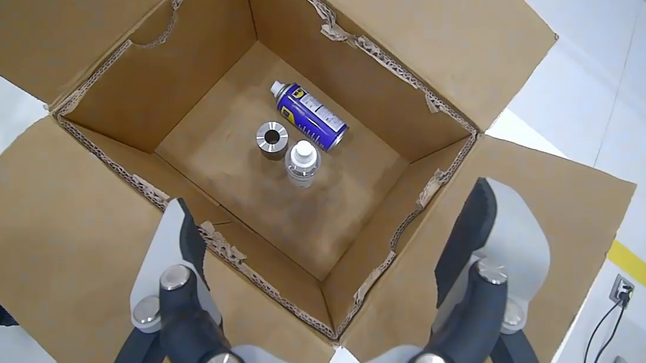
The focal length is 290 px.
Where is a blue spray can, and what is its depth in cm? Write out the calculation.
Pixel: (310, 113)
Endpoints: (272, 85), (339, 141)
Size in pixels = √((339 - 272)² + (141 - 85)²) = 87 px
True size ≈ 11.6 cm
Distance = focal length · true size / size in pixels = 290 · 11.6 / 87 = 38.7 cm
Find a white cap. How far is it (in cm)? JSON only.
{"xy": [303, 163], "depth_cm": 28.2}
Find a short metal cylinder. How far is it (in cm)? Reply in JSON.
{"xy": [272, 140], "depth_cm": 36.1}
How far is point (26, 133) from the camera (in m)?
0.21
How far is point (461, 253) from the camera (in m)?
0.09
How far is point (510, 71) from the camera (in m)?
0.27
